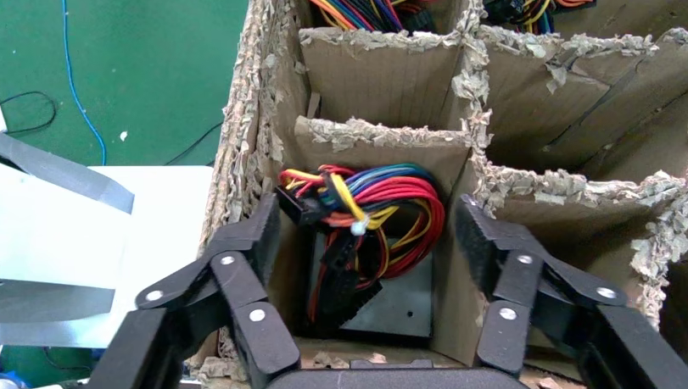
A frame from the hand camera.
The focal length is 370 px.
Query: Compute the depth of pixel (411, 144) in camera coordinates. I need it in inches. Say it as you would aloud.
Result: seven inches
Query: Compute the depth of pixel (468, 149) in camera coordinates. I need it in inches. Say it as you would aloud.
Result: seven inches
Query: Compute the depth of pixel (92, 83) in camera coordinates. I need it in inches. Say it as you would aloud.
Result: forty-six inches
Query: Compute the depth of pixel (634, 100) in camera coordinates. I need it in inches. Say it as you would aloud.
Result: eight inches
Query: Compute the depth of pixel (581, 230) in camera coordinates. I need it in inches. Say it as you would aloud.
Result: eight inches
